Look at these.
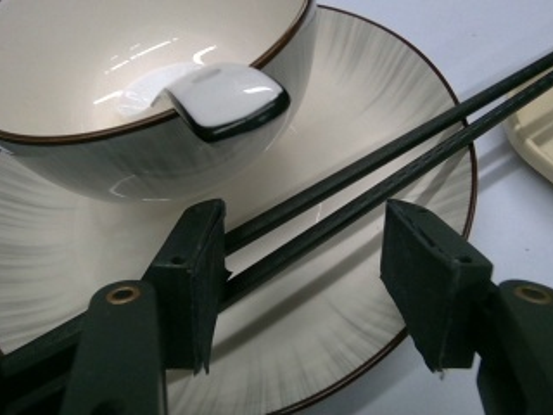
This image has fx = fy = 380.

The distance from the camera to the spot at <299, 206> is 0.10 meters.
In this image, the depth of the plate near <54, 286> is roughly 0.14 meters.
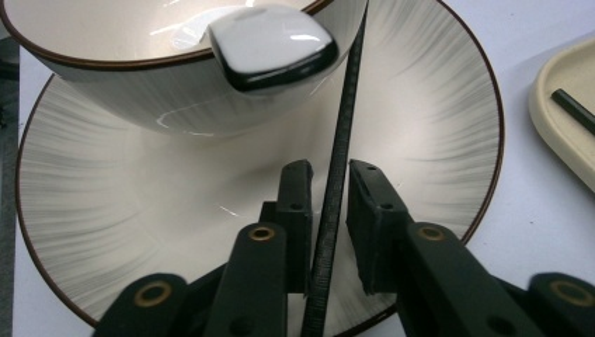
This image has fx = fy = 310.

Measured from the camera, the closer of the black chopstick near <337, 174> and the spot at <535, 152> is the black chopstick near <337, 174>.
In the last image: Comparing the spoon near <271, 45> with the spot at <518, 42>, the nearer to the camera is the spoon near <271, 45>.
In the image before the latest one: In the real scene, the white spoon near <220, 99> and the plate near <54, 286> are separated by 0.11 meters, point to point.
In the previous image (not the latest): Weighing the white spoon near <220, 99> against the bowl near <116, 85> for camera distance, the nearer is the white spoon.
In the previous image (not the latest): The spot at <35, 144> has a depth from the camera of 0.09 meters.
